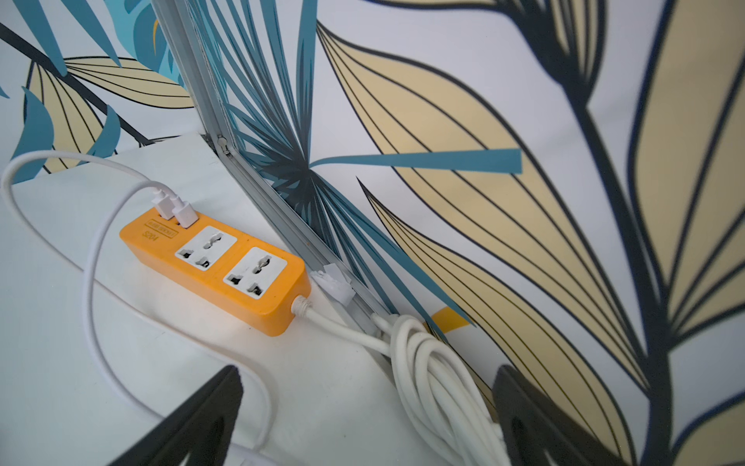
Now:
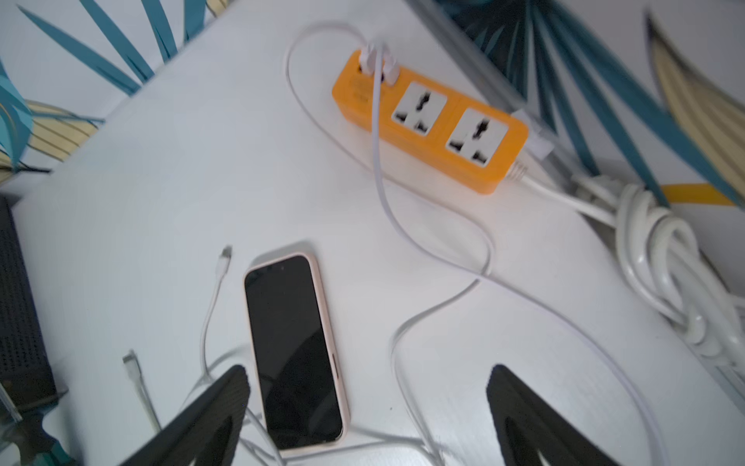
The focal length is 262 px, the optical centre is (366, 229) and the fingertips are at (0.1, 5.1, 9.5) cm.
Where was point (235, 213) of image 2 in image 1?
out of view
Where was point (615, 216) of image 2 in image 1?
[389, 344]
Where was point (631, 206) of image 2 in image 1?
[397, 331]
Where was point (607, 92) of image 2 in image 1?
[376, 246]
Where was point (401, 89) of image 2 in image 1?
[194, 231]
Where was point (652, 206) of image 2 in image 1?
[414, 330]
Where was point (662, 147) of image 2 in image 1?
[417, 283]
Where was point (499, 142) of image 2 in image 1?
[277, 276]
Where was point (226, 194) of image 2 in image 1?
out of view
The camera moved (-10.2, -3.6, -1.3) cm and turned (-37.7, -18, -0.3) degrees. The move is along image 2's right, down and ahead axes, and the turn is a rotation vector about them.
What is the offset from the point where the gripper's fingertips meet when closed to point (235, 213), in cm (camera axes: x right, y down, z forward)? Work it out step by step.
Match in image 1: out of view, so can't triangulate
Depth ≈ 27.8 cm
Right of the camera ≈ -13.9 cm
Down from the camera ≈ -1.5 cm
From the fingertips = (right, down, depth) - fingertips = (-13.9, -1.5, 27.8) - (0.1, 5.1, 9.5) = (-14.0, -6.6, 18.3) cm
If I closed now, would that point be between the fingertips? no
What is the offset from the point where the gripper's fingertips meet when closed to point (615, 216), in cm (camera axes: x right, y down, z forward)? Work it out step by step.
Match in image 1: (389, 344)
Lens distortion: small
Corrected for the turn = (389, 344) rotated by (37.7, 18, 0.3) degrees = (476, 164)
Shift in x = 476 - 615 = -139 px
Pixels from centre = 476 - 366 = 110 px
Depth = (focal length · move right - pixels from centre · move ahead) / shift = (262 · (-10.2) - 110 · (-1.3)) / (-139) = (-2672.4 - (-143)) / (-139) = -2529.4 / (-139) = 18.2 cm
Right of the camera = (x - centre x) · depth / focal length = (615 - 366) · 18.2 / 262 = 17.3 cm
Down from the camera = (y - centre y) · depth / focal length = (216 - 229) · 18.2 / 262 = -0.9 cm
From the fingertips = (right, down, depth) - fingertips = (17.3, -0.9, 18.2) - (0.1, 5.1, 9.5) = (17.2, -6.0, 8.7) cm
If I closed now, would that point be between the fingertips? no
